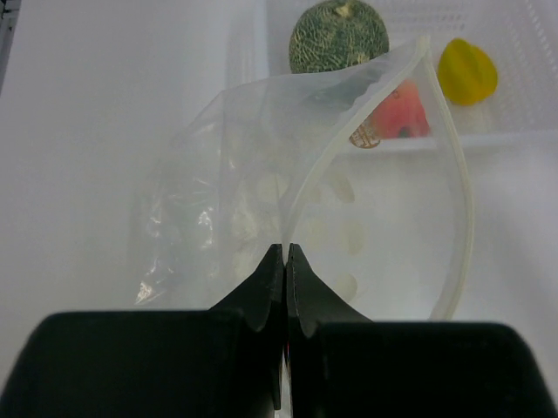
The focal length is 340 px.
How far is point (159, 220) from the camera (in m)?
0.414
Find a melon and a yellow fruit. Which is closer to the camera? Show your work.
Melon: pixel (340, 34), depth ~ 36.3 cm
Yellow fruit: pixel (467, 76), depth ~ 43.1 cm
Compare the depths: 36.3 < 43.1
Closer: melon
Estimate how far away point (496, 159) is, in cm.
44.0
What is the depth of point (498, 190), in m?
0.426
